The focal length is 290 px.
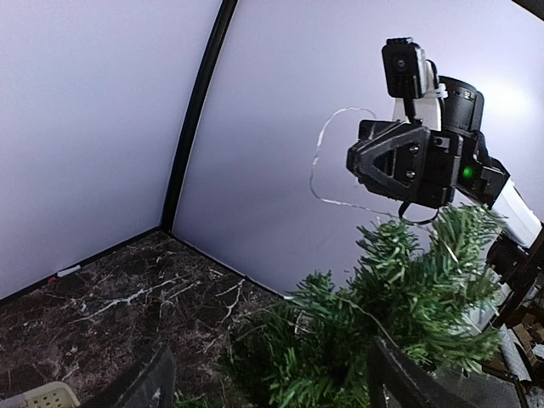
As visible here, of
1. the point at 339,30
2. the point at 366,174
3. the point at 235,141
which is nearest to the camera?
the point at 366,174

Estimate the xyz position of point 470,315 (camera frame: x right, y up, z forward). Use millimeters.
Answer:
(136, -73, 150)

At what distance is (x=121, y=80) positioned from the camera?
51.7cm

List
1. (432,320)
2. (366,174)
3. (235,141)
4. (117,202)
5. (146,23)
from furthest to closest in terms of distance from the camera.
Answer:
(235,141), (117,202), (146,23), (366,174), (432,320)

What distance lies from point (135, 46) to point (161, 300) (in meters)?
0.54

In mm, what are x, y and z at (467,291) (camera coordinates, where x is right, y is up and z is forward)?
(132, -56, 152)

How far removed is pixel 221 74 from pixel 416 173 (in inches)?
25.70

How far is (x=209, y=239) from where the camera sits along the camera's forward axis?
0.87m

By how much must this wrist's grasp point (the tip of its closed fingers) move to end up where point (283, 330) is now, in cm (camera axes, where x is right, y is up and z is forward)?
(1.2, -4.3, 12.1)

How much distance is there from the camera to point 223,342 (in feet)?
1.77

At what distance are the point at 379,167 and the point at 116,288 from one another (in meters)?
0.57

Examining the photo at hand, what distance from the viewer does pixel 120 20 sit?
0.43m

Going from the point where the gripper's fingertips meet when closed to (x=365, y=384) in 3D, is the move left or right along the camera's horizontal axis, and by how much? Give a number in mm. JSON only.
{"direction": "right", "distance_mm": 65}

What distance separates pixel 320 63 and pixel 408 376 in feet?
2.26

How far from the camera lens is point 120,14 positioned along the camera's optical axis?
0.42 metres

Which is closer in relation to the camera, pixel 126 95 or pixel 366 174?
pixel 366 174

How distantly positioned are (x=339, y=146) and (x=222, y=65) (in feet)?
1.25

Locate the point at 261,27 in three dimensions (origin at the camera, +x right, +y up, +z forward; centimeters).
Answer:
(-0.9, 45.6, 65.7)

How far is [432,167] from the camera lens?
222 millimetres

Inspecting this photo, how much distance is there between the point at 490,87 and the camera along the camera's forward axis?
487 millimetres

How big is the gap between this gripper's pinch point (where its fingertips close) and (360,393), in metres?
0.12

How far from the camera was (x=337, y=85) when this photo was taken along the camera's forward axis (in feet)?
2.06

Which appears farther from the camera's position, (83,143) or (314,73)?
(314,73)

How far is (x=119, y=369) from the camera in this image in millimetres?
395

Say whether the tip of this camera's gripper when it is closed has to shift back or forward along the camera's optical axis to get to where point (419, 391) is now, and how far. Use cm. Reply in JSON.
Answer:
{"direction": "back", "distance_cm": 3.7}

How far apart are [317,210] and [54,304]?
63.6 centimetres
